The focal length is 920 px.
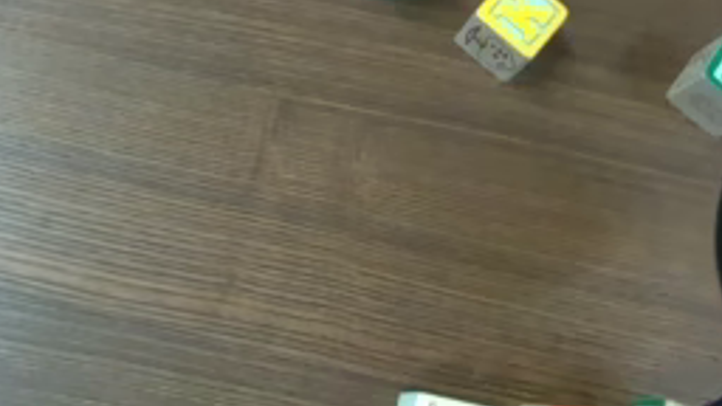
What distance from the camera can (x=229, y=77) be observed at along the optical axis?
0.378m

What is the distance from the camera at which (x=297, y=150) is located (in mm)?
376

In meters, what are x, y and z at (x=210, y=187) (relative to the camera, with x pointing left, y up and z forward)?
(0.061, 0.006, 0.366)

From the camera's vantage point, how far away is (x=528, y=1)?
37.7 centimetres

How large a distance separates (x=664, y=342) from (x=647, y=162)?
0.253 feet

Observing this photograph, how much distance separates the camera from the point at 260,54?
15.06 inches

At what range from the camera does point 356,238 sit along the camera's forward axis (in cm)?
37.3

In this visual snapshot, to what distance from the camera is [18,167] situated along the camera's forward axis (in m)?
0.354

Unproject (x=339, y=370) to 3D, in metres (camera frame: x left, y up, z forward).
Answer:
(0.009, -0.065, 0.361)

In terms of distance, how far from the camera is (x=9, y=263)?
345 mm

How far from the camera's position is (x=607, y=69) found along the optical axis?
1.350 feet

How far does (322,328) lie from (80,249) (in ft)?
0.326

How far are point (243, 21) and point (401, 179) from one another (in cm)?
9.5

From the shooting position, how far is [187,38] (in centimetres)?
37.8

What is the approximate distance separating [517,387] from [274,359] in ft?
0.319

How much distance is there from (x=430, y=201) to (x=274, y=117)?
2.88 inches

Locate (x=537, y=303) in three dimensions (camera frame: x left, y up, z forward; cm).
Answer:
(-7.1, -4.0, 38.2)
